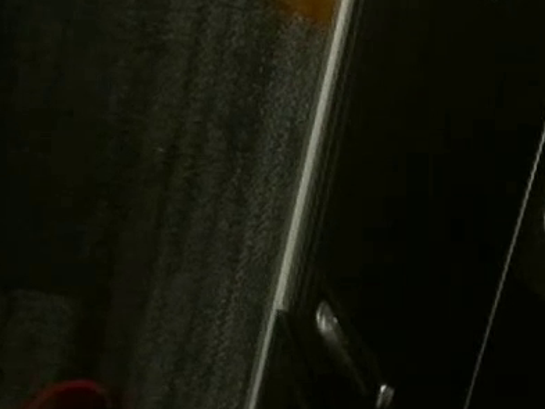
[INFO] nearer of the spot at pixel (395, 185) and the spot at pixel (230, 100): The spot at pixel (395, 185)
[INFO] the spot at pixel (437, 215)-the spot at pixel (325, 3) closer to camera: The spot at pixel (437, 215)
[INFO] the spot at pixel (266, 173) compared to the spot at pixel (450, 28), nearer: The spot at pixel (450, 28)
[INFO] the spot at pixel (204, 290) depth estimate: 114.9 cm
